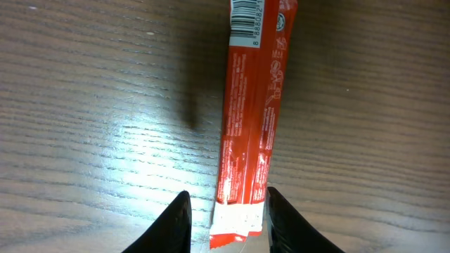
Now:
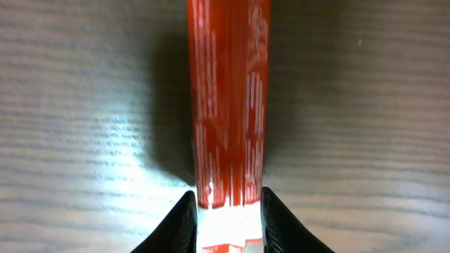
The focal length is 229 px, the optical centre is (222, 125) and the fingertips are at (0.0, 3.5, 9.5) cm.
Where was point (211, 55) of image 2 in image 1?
[242, 91]
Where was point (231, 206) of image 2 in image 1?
[242, 204]
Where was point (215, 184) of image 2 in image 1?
[231, 184]
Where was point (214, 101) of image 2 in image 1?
[239, 125]
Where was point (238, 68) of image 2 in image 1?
[259, 101]
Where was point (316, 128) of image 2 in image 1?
[310, 150]
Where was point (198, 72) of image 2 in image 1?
[231, 103]
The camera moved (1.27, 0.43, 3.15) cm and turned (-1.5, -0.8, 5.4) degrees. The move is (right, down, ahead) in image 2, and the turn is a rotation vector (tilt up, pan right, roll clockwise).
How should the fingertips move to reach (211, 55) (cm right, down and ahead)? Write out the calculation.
Match in image 1: (242, 91)
Lens distortion: small
Without the rotation = (242, 91) rotated by (1.5, 0.8, -5.4) degrees = (242, 83)
Parallax in x = 242 − 211 = 31 px
Pixels from centre = 242 − 222 = 20 px
Depth = (focal length × move right − pixels from centre × move ahead) / parallax = (229 × 1.27 − 20 × 3.15) / 31 = (290.83 − 63) / 31 = 227.83 / 31 = 7.3 cm
Right of the camera = (x − centre x) × depth / focal length = (211 − 222) × 7.3 / 229 = -0.4 cm
Down from the camera = (y − centre y) × depth / focal length = (55 − 125) × 7.3 / 229 = -2.2 cm
From the fingertips = (right, down, depth) − fingertips = (-0.4, -2.2, 7.3) − (0.0, 3.5, 9.5) = (-0.4, -5.7, -2.2) cm
Would closing now pinch that exact spot? no
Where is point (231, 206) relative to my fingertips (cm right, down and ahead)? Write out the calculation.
Match in image 1: (242, 204)
Lens distortion: small
Without the rotation = (242, 204) rotated by (1.5, 0.8, -5.4) degrees = (252, 195)
Parallax in x = 252 − 231 = 21 px
Pixels from centre = 252 − 222 = 30 px
Depth = (focal length × move right − pixels from centre × move ahead) / parallax = (229 × 1.27 − 30 × 3.15) / 21 = (290.83 − 94.5) / 21 = 196.33 / 21 = 9.3 cm
Right of the camera = (x − centre x) × depth / focal length = (231 − 222) × 9.3 / 229 = 0.4 cm
Down from the camera = (y − centre y) × depth / focal length = (206 − 125) × 9.3 / 229 = 3.3 cm
From the fingertips = (right, down, depth) − fingertips = (0.4, 3.3, 9.3) − (0.0, 3.5, 9.5) = (0.4, -0.2, -0.2) cm
Would closing now pinch that exact spot? yes
